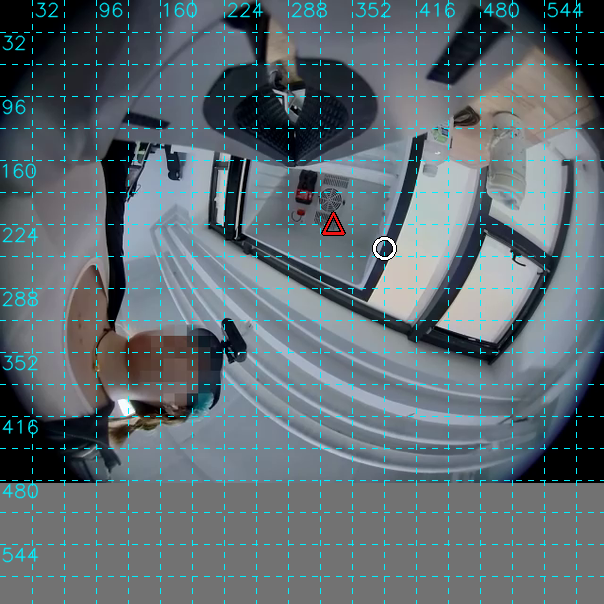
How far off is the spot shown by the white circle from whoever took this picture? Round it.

24 centimetres

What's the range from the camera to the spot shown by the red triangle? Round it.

48 centimetres

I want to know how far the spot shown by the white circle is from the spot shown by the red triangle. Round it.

26 centimetres

